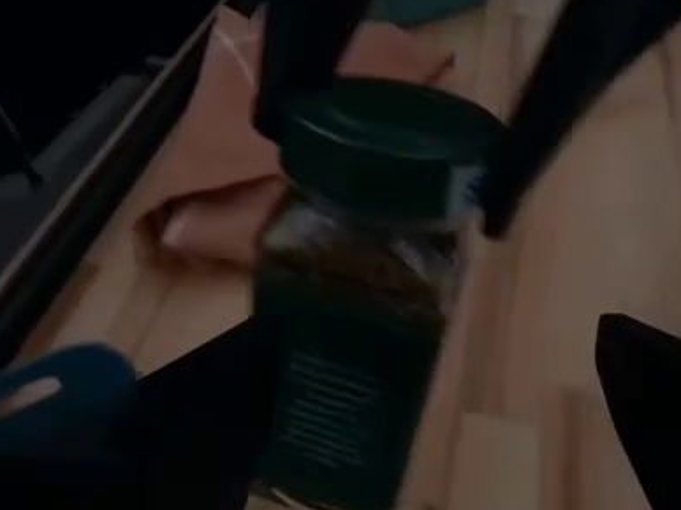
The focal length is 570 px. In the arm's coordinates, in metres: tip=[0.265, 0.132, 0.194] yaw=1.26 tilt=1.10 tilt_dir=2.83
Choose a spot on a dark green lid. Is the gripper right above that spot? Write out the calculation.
Dark green lid: pixel (386, 146)
Spot straight below the gripper: (445, 342)
Error right in the image ≈ -0.011 m
Error up in the image ≈ 0.018 m
Image right, in the arm's axes = (cos(yaw), sin(yaw)) = (cos(1.26), sin(1.26)) = (0.306, 0.952)
Image up, in the arm's axes = (-sin(yaw), cos(yaw)) = (-0.952, 0.306)
Move = error right × image right + error up × image up = -0.011 × (0.306, 0.952) + 0.018 × (-0.952, 0.306) = (-0.021, -0.005) m
Target = tip + move = (0.265, 0.132) + (-0.021, -0.005) = (0.244, 0.127) m
Distance to move = √((-0.021)² + (-0.005)²) = 0.022 m
Lined up (within 0.02 m)? 0.022 ≥ 0.02, so no
